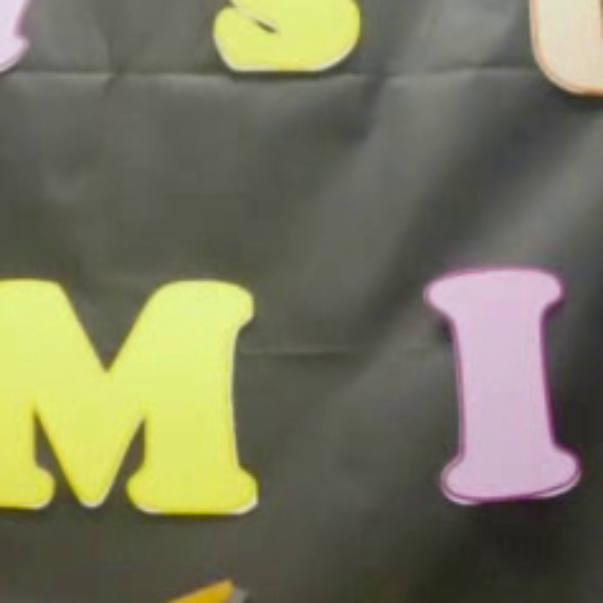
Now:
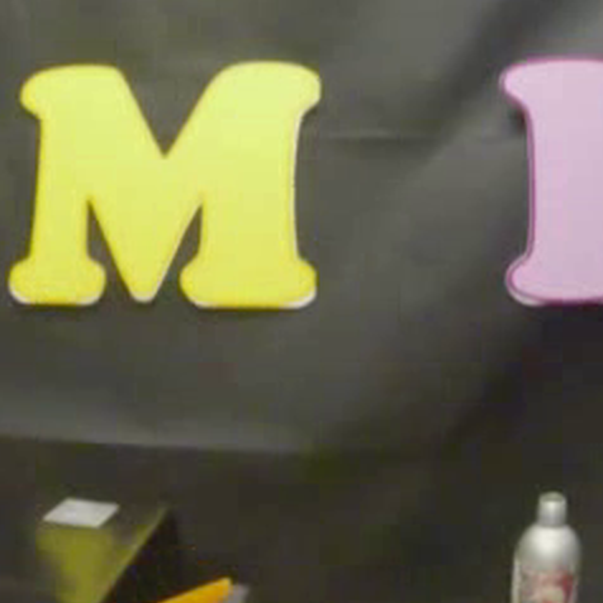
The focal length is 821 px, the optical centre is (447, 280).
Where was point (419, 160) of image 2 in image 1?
[351, 374]
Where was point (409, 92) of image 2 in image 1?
[338, 307]
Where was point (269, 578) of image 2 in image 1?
out of view
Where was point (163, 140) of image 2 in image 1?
[105, 356]
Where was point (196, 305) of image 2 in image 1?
[143, 511]
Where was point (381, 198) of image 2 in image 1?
[316, 410]
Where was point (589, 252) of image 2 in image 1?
[518, 451]
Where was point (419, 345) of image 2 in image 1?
[359, 545]
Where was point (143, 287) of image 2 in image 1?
[91, 494]
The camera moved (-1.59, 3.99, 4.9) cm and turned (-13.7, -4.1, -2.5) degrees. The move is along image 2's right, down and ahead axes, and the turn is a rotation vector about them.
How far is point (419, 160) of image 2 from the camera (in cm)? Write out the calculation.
Match in image 1: (351, 374)
Lens distortion: too large to triangulate
Depth ≈ 100.3 cm
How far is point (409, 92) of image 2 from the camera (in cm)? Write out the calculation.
Match in image 1: (338, 307)
Lens distortion: too large to triangulate
Depth ≈ 97.9 cm
